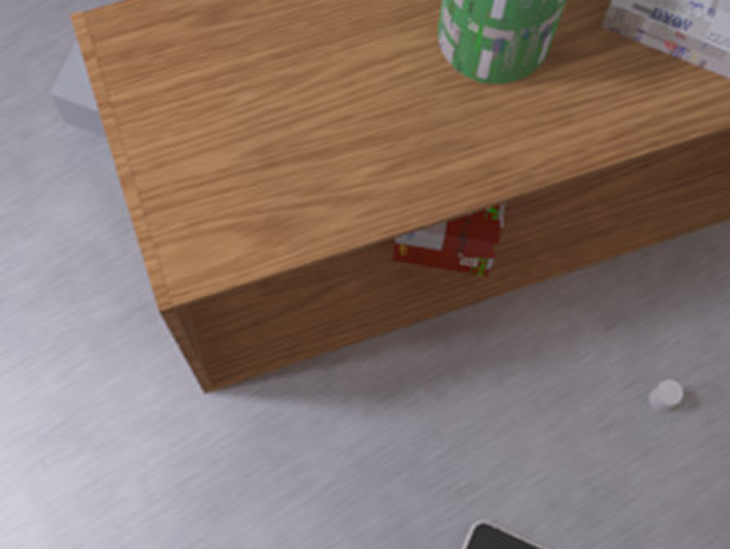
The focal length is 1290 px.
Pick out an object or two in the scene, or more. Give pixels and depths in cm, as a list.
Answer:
- cap (665,396): 91.8 cm

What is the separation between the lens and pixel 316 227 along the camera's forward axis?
72.0cm

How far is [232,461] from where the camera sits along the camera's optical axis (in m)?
0.929

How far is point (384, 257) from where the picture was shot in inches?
37.95

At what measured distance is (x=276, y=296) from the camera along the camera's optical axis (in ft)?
3.132

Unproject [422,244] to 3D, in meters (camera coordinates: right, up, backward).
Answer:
(0.040, 0.021, -0.911)

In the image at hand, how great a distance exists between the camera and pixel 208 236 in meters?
0.718

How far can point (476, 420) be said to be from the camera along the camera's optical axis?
94.0 centimetres

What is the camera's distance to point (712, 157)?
0.990 m

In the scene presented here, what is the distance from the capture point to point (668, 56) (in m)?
0.752
